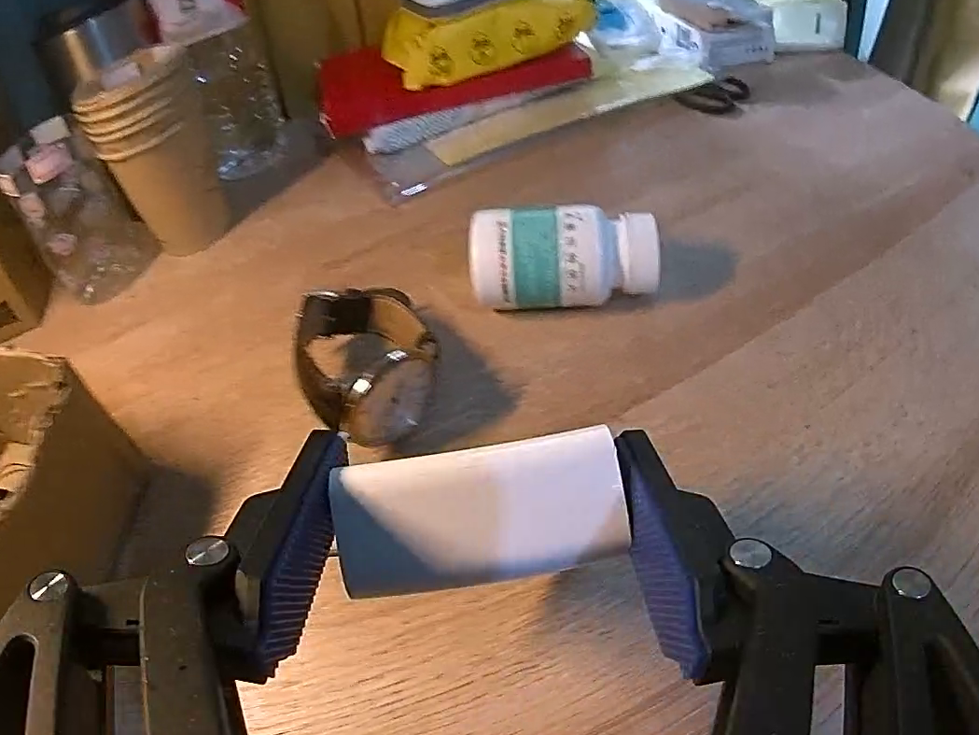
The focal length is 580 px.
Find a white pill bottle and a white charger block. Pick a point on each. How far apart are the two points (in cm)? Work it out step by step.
White pill bottle: pixel (566, 253), depth ≈ 22.4 cm
White charger block: pixel (487, 515), depth ≈ 9.9 cm
Difference across the image ≈ 6.4 cm
Depth difference = 22.4 - 9.9 = 12.5 cm
Straight-line distance = √(difference across the image² + depth difference²) = √(6.4² + 12.5²) = 14.0 cm
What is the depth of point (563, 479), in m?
0.10
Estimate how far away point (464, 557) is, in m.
0.10
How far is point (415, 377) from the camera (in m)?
0.20
